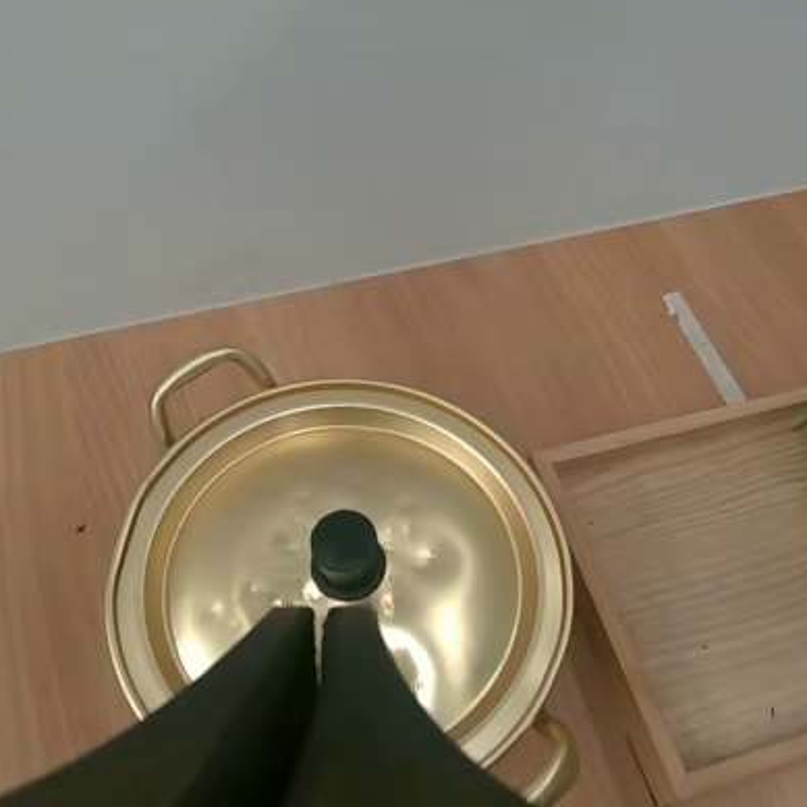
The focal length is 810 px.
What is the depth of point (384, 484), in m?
0.319
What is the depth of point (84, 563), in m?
0.373
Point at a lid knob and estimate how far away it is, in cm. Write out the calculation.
Location: (347, 550)
Edge pixels: (310, 555), (384, 555)
Span in pixels = 384 − 310 = 74 px
Actual span ≈ 2.7 cm
Distance from the camera = focal length × actual span / span in pixels = 810 × 2.7 / 74 = 29.6 cm
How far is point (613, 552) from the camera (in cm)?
37.5
